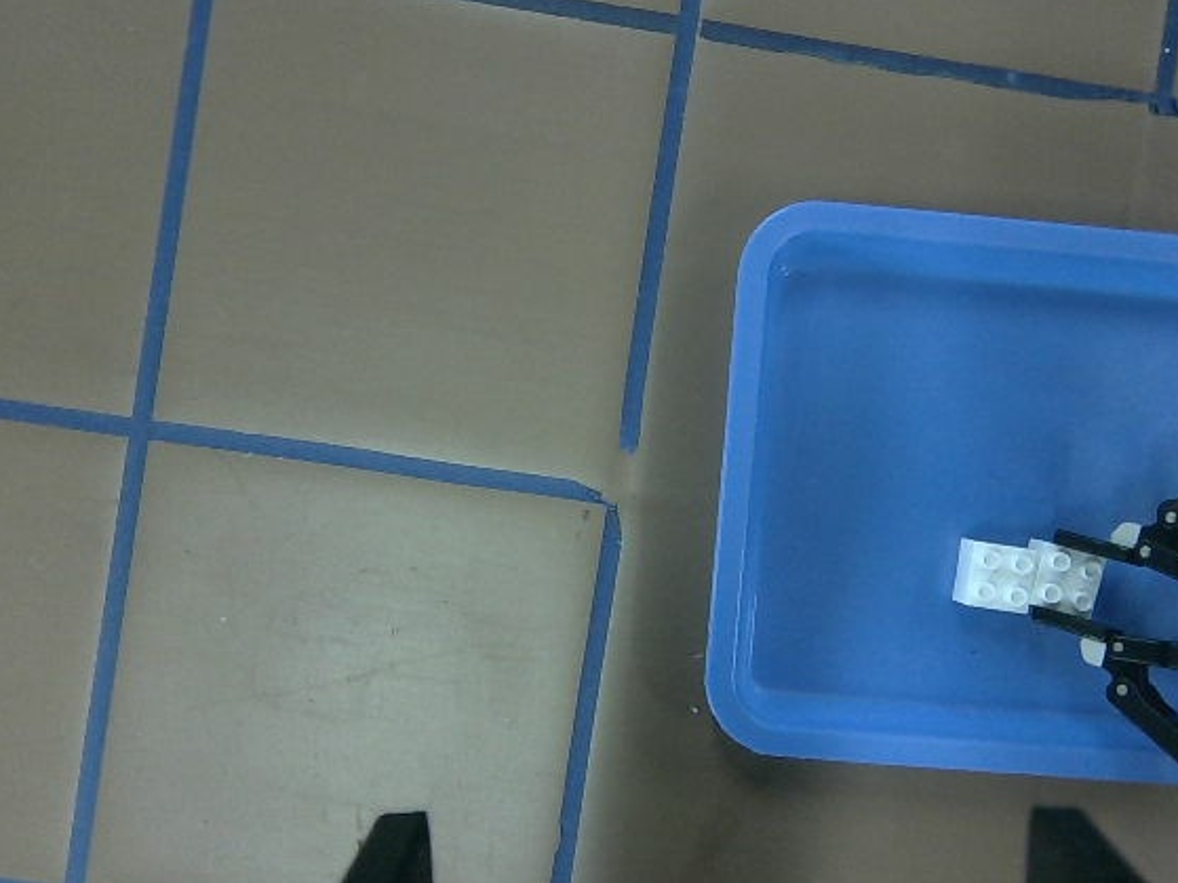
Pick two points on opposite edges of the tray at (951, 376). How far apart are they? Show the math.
True size ≈ 26.1 cm
Edges: (994, 769), (1040, 223)
Size in the image = √((1040 − 994)² + (769 − 223)²) = 548 px
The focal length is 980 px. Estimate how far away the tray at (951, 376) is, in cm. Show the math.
Depth = focal length × true size / size in the image = 980 × 26.1 / 548 = 46.7 cm
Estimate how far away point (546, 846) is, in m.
0.49
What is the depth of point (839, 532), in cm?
49.5
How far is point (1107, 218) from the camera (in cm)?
49.9
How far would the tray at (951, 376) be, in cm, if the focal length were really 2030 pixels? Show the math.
Depth = focal length × true size / size in the image = 2030 × 26.1 / 548 = 96.7 cm
